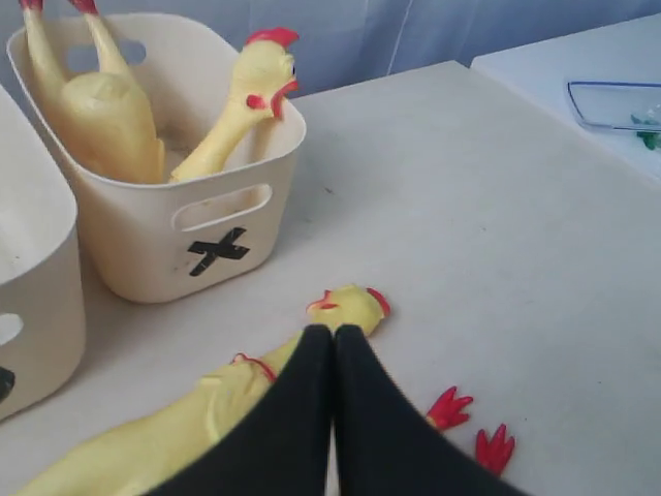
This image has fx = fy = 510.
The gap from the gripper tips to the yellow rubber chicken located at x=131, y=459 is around 19.0cm.
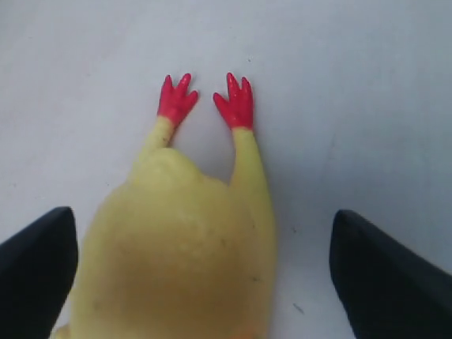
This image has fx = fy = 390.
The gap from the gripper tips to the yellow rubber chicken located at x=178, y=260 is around 2.4cm.
